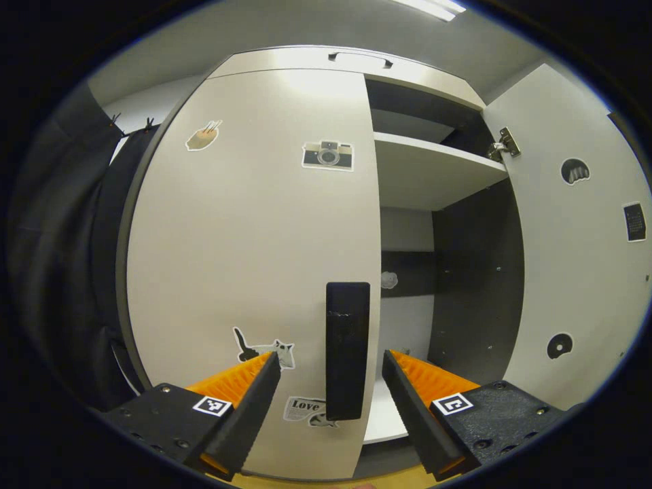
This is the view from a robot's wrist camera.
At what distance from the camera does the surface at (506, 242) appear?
roughly 26.1 centimetres
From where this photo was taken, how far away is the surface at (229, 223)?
roughly 17.2 centimetres
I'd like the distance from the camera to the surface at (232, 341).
roughly 15.8 centimetres
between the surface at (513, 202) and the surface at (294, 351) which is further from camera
the surface at (513, 202)
